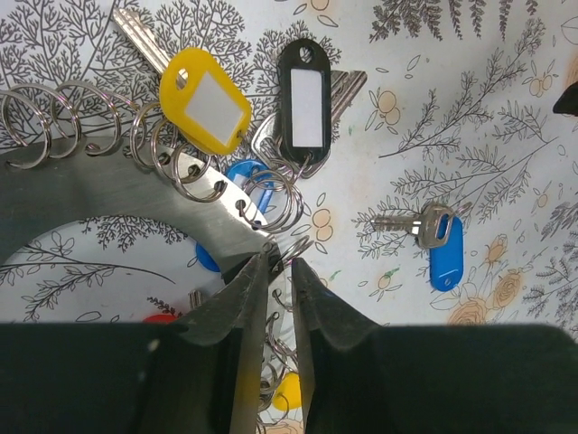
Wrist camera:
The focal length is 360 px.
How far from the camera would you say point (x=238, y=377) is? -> around 6.2cm
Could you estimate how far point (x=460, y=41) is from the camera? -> around 16.9cm
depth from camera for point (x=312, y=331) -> around 7.3cm
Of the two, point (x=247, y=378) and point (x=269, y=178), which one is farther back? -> point (x=269, y=178)
